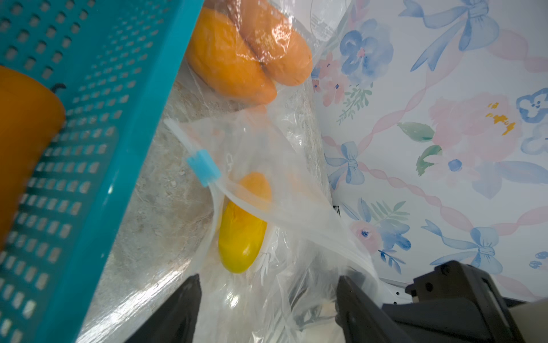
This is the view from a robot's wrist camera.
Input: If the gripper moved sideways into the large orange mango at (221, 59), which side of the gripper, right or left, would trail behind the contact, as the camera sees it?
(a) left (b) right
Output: b
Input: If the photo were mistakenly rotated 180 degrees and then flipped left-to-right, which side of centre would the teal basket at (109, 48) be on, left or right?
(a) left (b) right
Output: a
